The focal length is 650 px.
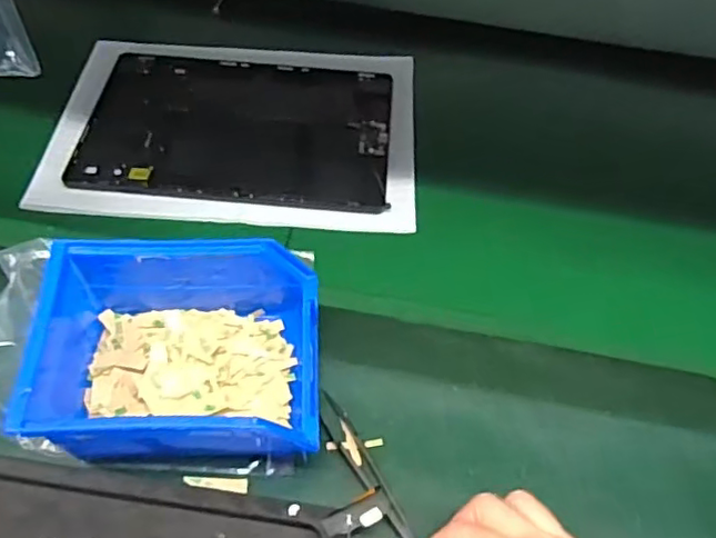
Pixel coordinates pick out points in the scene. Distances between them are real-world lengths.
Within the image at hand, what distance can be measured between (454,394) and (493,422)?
2.8cm

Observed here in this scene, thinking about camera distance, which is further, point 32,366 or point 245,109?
point 245,109

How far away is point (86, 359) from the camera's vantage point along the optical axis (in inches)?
14.64

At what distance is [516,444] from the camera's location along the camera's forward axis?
37.2 cm

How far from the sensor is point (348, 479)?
0.35 meters

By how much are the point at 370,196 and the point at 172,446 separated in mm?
233

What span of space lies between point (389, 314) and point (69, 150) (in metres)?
0.28

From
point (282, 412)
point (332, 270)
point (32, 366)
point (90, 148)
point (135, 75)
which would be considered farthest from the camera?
point (135, 75)

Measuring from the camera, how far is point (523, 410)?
38.4cm

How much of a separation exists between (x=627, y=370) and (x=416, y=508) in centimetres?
16.2

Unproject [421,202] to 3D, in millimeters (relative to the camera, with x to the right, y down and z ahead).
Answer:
(48, -50, 490)

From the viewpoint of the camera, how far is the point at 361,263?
455mm

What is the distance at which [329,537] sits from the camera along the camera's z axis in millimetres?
318

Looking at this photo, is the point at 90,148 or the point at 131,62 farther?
the point at 131,62

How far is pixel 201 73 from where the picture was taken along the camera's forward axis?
0.57 metres

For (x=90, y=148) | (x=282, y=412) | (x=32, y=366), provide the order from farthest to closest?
1. (x=90, y=148)
2. (x=282, y=412)
3. (x=32, y=366)

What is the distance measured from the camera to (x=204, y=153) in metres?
0.51

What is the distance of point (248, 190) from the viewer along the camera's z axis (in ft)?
1.60

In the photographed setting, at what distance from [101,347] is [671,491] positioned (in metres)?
0.34

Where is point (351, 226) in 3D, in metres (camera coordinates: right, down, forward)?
(-0.005, -0.031, 0.474)

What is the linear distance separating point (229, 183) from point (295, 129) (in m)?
0.08

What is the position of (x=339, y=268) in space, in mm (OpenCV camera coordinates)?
(-13, 0, 452)

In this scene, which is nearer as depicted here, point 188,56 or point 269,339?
point 269,339
